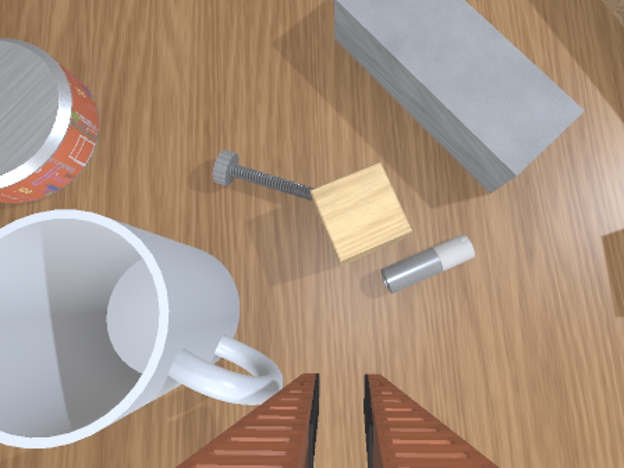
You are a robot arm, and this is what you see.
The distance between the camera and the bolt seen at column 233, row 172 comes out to 0.240 m.
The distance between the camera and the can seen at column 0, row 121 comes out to 0.227 m.
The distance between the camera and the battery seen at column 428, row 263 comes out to 0.224 m.
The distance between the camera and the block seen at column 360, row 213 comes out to 0.206 m.
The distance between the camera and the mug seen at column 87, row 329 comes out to 0.222 m.
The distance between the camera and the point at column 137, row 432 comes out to 0.236 m.
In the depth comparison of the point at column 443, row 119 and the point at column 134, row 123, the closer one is the point at column 443, row 119.
